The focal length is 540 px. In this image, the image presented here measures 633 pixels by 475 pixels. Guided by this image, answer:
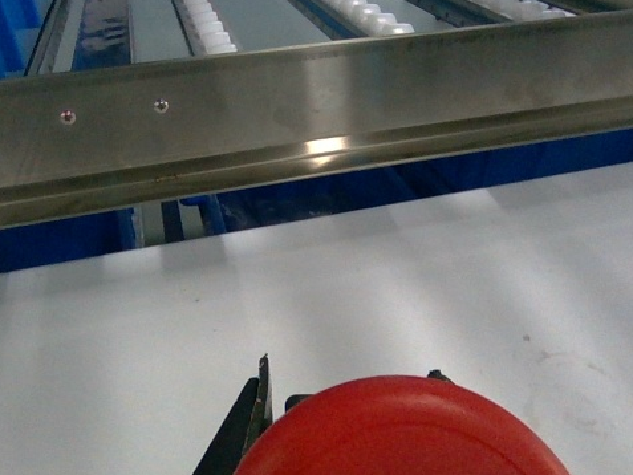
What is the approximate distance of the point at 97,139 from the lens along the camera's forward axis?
335 mm

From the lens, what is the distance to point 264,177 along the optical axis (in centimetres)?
39.9

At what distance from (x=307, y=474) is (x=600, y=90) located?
0.461 m

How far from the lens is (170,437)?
333 mm

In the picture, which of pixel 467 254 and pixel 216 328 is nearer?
pixel 216 328

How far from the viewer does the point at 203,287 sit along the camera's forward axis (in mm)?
424

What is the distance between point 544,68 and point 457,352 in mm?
218

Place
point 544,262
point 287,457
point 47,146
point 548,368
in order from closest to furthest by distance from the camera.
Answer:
point 287,457 → point 47,146 → point 548,368 → point 544,262

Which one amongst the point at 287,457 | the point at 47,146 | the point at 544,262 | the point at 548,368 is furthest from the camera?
the point at 544,262

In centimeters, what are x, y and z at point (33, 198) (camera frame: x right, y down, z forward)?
(-18.8, -2.6, 35.1)

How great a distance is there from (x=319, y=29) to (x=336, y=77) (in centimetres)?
28.6

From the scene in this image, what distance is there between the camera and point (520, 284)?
44.6 cm

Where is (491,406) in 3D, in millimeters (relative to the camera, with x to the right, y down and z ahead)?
(20, 19, 60)

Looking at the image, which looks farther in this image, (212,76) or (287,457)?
(212,76)

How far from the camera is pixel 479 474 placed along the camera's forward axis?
0.185 ft

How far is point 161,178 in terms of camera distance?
0.375 meters

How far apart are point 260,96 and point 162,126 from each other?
0.215 ft

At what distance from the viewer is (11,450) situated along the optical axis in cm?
32.3

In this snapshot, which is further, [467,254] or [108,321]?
[467,254]

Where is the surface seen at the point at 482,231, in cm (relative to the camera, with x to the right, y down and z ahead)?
(14.9, -0.5, 49.0)

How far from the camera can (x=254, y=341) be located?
15.35 inches

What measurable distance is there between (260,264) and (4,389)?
0.684ft

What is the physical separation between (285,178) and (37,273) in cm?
21.9
